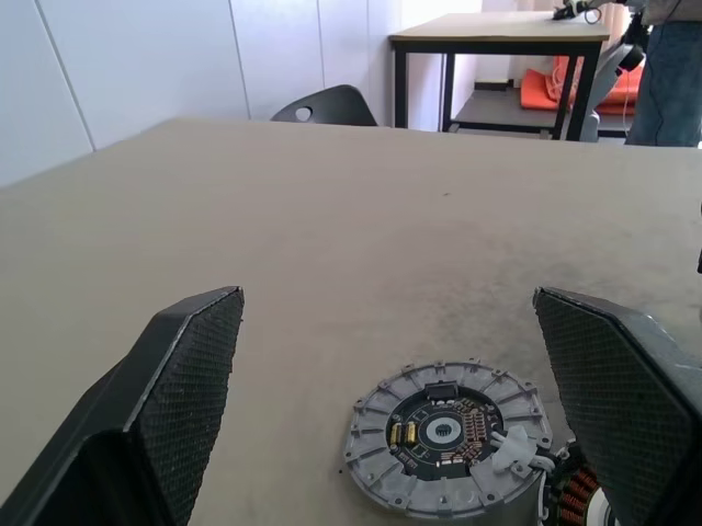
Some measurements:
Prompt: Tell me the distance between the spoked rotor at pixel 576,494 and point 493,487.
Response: Just about 1.2 inches.

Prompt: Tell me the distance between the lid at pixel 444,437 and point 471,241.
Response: Just about 8.5 inches.

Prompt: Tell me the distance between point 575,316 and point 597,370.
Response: Just about 0.5 inches.

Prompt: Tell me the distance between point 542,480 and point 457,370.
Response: Just about 2.8 inches.

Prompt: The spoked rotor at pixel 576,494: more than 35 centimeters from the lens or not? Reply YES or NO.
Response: NO

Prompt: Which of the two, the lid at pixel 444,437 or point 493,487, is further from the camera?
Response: I'd go with the lid at pixel 444,437.

